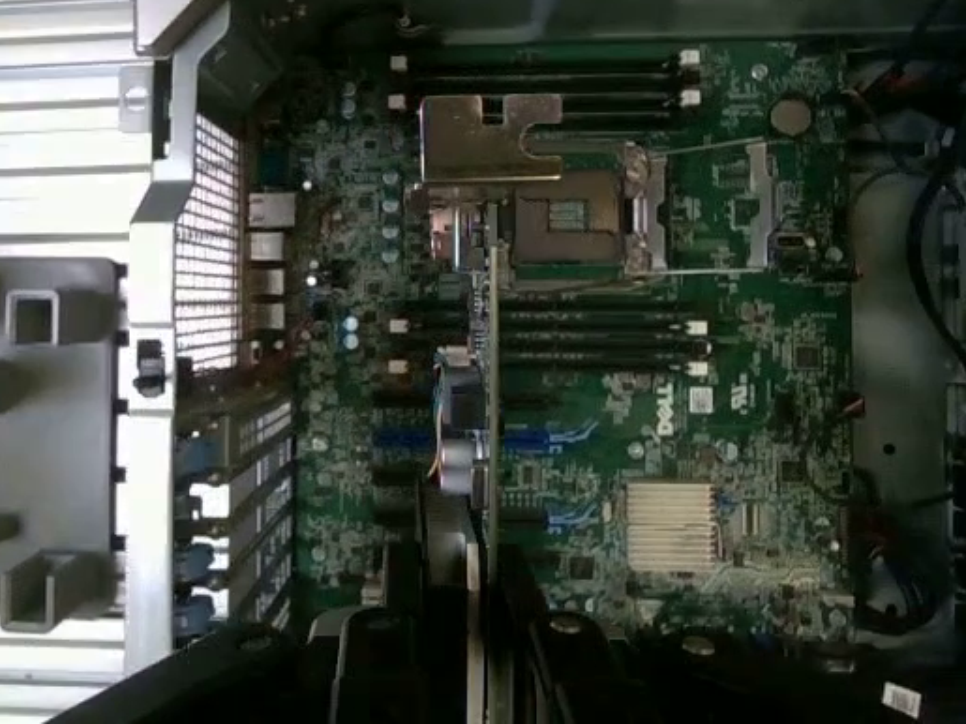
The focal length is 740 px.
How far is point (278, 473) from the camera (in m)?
0.36
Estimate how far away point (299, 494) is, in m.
0.40
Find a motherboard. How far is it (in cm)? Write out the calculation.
Position in the image: (672, 263)
Endpoints: (295, 347), (849, 339)
Size in pixels = √((849 - 295)² + (347 - 339)²) = 554 px
True size ≈ 28.4 cm
Distance from the camera = focal length × true size / size in pixels = 740 × 28.4 / 554 = 37.9 cm
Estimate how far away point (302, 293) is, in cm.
39.5
